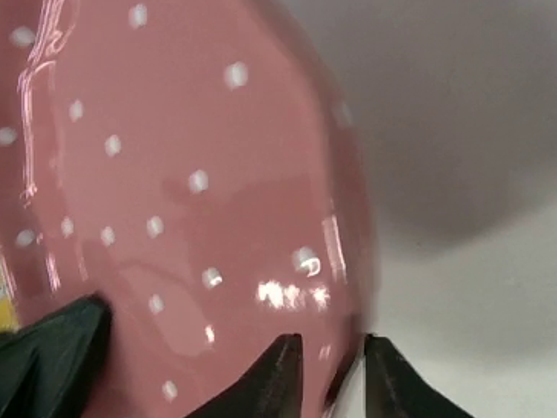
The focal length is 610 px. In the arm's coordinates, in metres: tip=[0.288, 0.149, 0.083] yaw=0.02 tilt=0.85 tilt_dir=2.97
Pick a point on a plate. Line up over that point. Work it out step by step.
Plate: at (169, 156)
Going straight down, the gripper lands at: (332, 344)
Error right in the image: about -0.084 m
Error up in the image: about 0.015 m
Image right, in the arm's axes = (cos(yaw), sin(yaw)) = (cos(0.02), sin(0.02)) = (1.000, 0.020)
Image up, in the arm's axes = (-sin(yaw), cos(yaw)) = (-0.020, 1.000)
Move = error right * image right + error up * image up = -0.084 * (1.000, 0.020) + 0.015 * (-0.020, 1.000) = (-0.084, 0.013) m
Goal = tip + move = (0.288, 0.149) + (-0.084, 0.013) = (0.204, 0.162) m
Length of the move = sqrt((-0.084)^2 + 0.013^2) = 0.085 m
Lined up before the move (within 0.02 m)? 0.085 >= 0.02, so no
